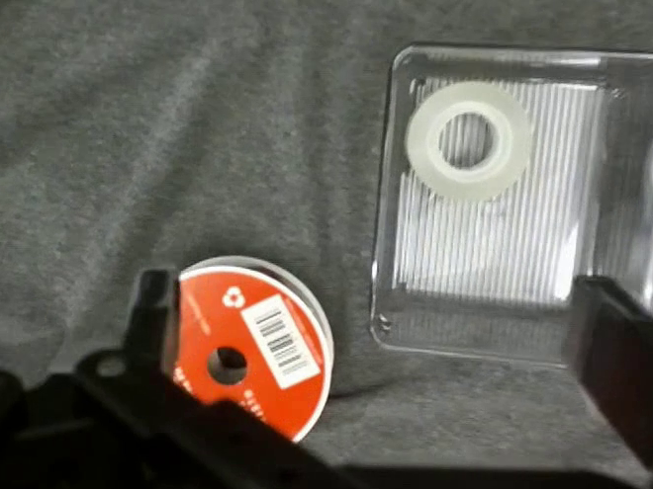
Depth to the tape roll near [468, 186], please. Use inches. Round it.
around 14 inches

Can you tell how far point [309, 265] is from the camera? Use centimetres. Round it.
around 37 centimetres

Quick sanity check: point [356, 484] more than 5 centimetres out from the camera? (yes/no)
yes

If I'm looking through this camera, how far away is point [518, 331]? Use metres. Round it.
around 0.38 metres

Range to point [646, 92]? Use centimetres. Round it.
around 35 centimetres

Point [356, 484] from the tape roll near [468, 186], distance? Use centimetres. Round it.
around 29 centimetres

